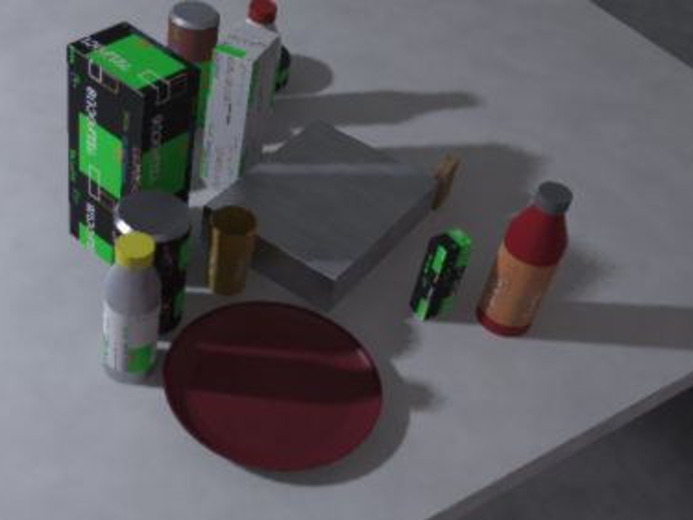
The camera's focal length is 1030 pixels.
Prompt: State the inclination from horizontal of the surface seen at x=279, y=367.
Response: 0°

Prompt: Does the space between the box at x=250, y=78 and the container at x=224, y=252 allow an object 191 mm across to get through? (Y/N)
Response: N

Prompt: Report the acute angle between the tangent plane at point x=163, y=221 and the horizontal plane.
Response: 0°

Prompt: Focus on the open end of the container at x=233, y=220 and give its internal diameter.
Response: 41 mm

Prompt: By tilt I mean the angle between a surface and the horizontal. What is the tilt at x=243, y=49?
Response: 1°

